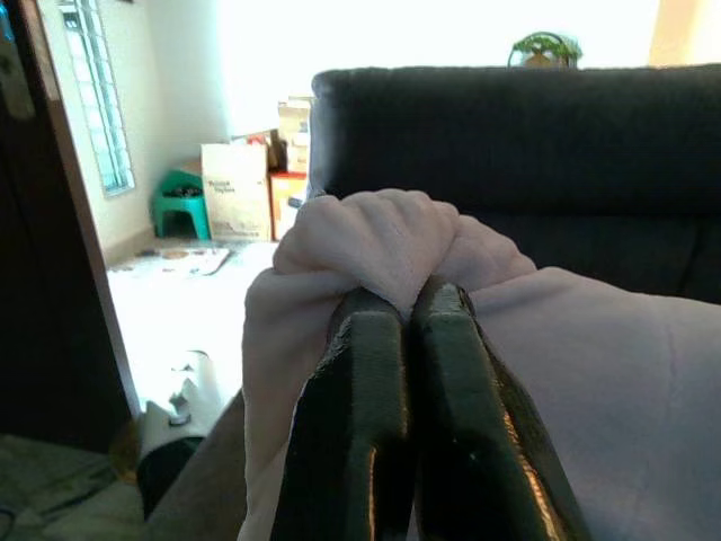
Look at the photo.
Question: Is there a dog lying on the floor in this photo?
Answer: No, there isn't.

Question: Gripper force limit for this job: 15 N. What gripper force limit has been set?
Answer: 15 N

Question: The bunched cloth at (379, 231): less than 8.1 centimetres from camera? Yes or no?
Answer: no

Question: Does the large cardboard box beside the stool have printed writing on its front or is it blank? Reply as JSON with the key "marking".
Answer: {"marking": "printed writing"}

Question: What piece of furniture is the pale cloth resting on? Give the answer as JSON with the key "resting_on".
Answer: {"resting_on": "dark sofa"}

